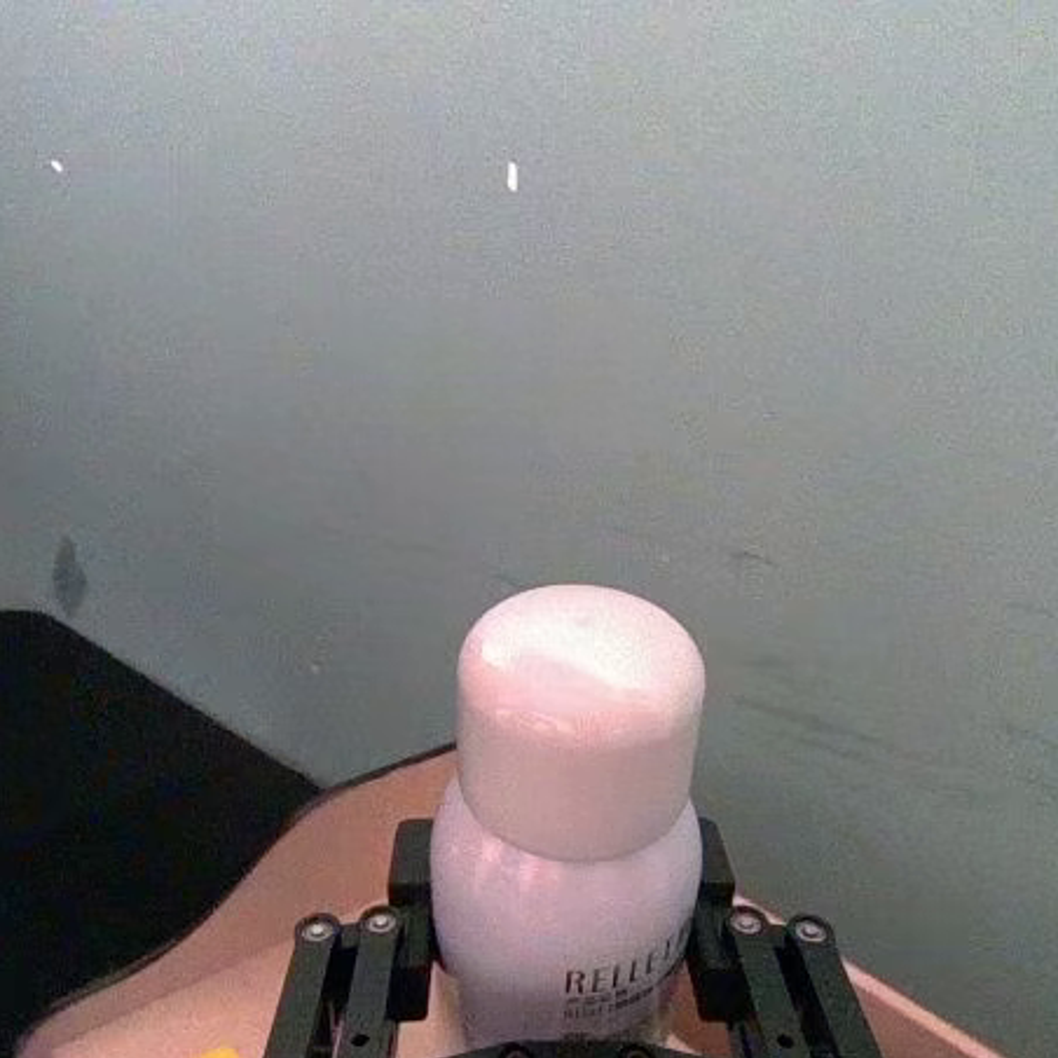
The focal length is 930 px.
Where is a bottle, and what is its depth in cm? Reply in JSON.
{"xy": [562, 836], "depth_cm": 12.0}
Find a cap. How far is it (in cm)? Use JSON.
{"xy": [579, 677], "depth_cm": 11.5}
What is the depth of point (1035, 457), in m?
0.287
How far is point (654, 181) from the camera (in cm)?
35.4
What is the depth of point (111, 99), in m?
0.594
